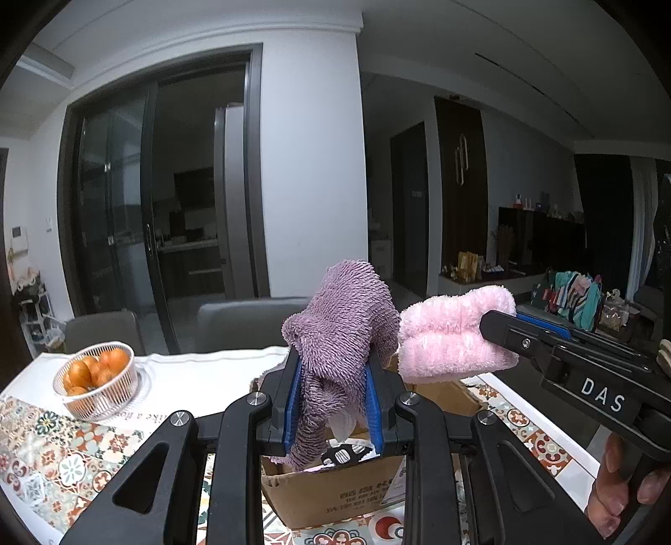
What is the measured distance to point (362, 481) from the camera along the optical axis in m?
0.186

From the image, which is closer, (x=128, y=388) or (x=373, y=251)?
(x=128, y=388)

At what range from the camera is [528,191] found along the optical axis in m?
2.525

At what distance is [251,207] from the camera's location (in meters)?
1.313

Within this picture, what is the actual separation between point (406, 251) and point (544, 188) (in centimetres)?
239.2

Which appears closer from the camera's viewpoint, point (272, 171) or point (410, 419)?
point (410, 419)

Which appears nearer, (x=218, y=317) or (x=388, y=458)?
(x=388, y=458)

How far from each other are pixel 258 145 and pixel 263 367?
46.53 inches

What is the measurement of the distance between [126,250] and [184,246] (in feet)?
5.902

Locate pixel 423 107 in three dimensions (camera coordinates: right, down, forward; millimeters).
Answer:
(1008, -1962, 2233)

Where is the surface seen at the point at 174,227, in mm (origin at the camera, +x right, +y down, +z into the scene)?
(-2244, -814, 3099)

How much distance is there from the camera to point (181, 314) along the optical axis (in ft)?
8.501

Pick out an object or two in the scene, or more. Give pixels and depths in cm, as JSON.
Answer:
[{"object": "fuzzy purple cloth", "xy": [342, 335], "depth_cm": 10.0}, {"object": "open cardboard box", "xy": [335, 494], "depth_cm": 18.5}, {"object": "pink cloth", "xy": [454, 342], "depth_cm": 15.3}]

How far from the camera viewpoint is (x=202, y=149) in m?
2.802

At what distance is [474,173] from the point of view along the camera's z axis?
7.520 feet

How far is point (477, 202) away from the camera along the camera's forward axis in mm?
2391

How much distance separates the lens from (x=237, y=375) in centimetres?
53.6

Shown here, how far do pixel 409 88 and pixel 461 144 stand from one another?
779 millimetres
